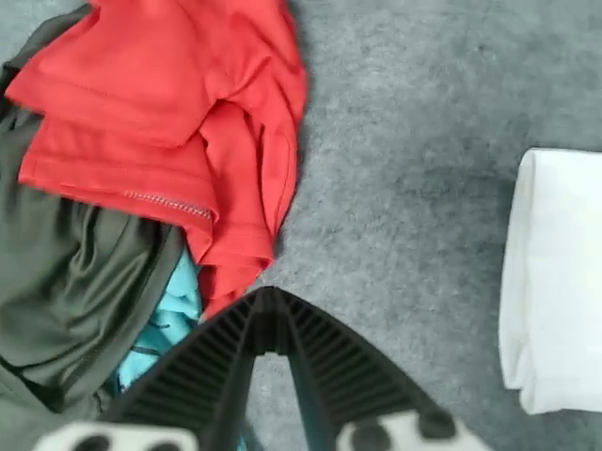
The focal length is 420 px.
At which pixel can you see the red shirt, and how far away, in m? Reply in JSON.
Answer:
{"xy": [160, 104], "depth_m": 0.235}

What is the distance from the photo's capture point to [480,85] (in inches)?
10.34

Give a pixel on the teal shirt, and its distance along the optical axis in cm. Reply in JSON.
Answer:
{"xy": [166, 320], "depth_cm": 25.9}

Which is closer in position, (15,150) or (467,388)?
(15,150)

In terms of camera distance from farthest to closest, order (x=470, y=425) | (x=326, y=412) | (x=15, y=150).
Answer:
1. (x=470, y=425)
2. (x=15, y=150)
3. (x=326, y=412)

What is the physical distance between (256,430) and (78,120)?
211 millimetres

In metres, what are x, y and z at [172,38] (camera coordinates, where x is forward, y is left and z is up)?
(0.238, 0.071, 0.105)

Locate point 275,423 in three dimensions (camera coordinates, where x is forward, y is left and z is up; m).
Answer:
(0.266, 0.015, -0.123)

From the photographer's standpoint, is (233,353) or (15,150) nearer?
(233,353)

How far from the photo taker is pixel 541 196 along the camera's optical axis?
25.7cm

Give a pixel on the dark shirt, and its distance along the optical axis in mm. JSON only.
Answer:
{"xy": [66, 290], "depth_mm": 243}

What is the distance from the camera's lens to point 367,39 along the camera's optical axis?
0.27m

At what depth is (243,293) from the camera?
10.43 inches

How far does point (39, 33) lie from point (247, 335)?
0.25 metres

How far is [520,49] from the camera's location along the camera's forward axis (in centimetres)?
26.1

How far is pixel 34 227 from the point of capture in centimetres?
22.8

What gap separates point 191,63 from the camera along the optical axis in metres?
0.24

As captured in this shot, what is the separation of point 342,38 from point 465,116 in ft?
0.30

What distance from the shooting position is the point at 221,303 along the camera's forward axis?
260 millimetres

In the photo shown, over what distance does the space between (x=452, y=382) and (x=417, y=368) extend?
0.074 feet
